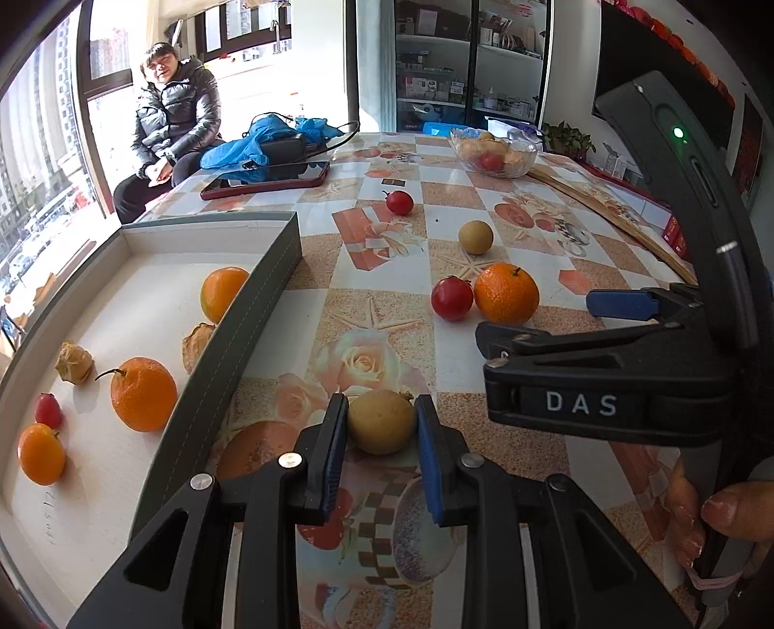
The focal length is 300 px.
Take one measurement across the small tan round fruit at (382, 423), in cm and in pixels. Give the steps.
Actual span ≈ 2.6 cm
Endpoints: (382, 388), (383, 455)
Apparent span = √((383 - 382)² + (455 - 388)²) = 67 px
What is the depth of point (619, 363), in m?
0.063
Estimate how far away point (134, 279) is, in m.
0.191
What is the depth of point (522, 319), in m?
0.150
